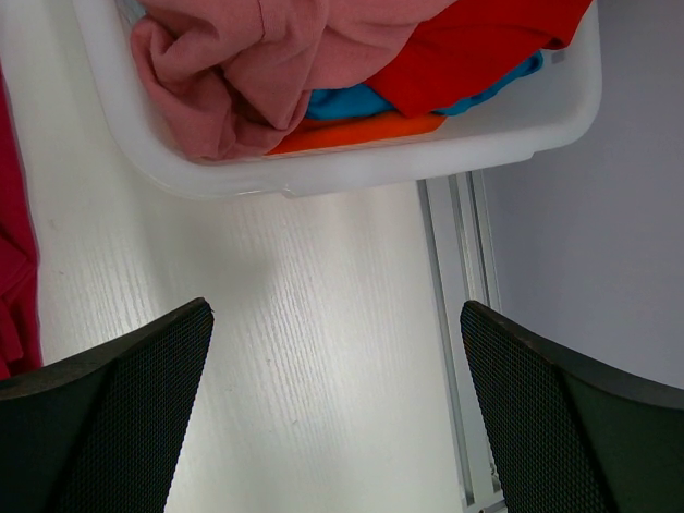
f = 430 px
The distance from the camera to pixel (427, 143) is 21 cm.
The camera sees pixel (202, 452) at a depth of 27 cm.
The vector from pixel (415, 55) to pixel (427, 143) has a length of 5 cm.
Along the camera's viewing axis, pixel (578, 485) is 8 cm out.
The distance from the camera to pixel (598, 184) exceeds that to pixel (260, 48) by 13 cm.
Between pixel (415, 55) and pixel (96, 254), the lens is nearest to pixel (415, 55).
The distance of pixel (578, 485) from pixel (598, 184) is about 27 cm.
